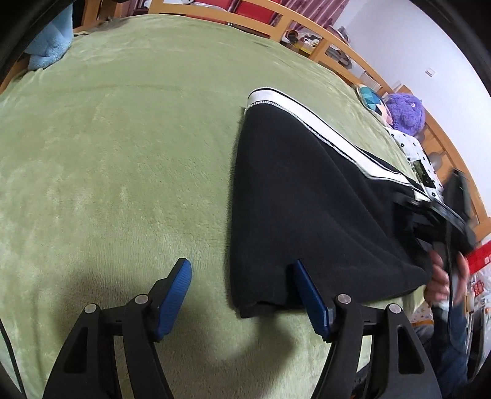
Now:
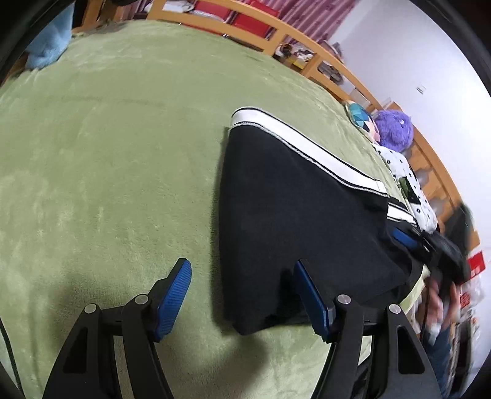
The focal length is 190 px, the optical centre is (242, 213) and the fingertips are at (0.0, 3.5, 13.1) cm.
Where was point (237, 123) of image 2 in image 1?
[255, 102]
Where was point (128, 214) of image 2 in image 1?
[155, 193]
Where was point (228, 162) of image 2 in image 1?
[244, 142]
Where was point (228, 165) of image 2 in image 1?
[244, 145]
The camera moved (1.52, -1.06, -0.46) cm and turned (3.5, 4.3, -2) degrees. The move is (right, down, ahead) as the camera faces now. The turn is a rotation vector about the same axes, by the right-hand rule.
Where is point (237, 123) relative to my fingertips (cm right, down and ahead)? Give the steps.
Same point in image 1: (255, 102)
Lens distortion: too large to triangulate
Depth ≈ 20.9 cm
Right of the camera ≈ -0.6 cm
Down from the camera ≈ -10.8 cm
From the fingertips = (right, down, depth) - fingertips = (-0.6, -10.8, 20.9) - (0.0, 3.5, 13.1) = (-0.6, -14.3, 7.8) cm
Between the fingers? no
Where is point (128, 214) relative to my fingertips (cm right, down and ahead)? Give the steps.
Same point in image 1: (155, 193)
Lens distortion: too large to triangulate
Depth ≈ 13.2 cm
Right of the camera ≈ -9.2 cm
Down from the camera ≈ 0.1 cm
From the fingertips = (right, down, depth) - fingertips = (-9.2, 0.1, 13.2) - (0.0, 3.5, 13.1) = (-9.2, -3.4, 0.1) cm
Between the fingers? no
